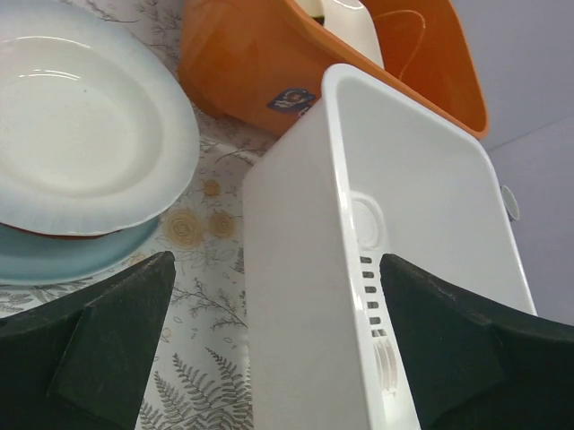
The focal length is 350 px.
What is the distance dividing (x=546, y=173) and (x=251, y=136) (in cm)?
72.8

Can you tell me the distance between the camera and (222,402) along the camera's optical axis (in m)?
0.300

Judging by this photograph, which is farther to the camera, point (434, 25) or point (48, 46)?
point (434, 25)

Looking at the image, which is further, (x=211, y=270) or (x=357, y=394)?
(x=211, y=270)

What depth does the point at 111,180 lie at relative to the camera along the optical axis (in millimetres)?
271

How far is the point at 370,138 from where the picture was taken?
0.346 m

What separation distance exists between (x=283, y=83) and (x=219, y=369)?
0.262 metres

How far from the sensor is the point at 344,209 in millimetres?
212

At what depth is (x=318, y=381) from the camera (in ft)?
0.703

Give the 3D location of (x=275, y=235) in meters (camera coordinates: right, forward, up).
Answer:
(-0.003, 0.282, -0.013)

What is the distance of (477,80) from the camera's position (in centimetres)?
47.1

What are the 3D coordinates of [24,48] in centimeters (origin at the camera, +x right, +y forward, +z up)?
(-18.7, 25.5, 12.5)

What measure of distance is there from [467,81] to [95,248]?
50.0 centimetres

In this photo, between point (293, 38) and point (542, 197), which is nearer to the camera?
point (293, 38)

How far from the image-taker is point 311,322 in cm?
22.7

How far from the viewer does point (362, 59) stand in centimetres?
28.4

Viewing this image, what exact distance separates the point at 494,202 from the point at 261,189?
265 millimetres
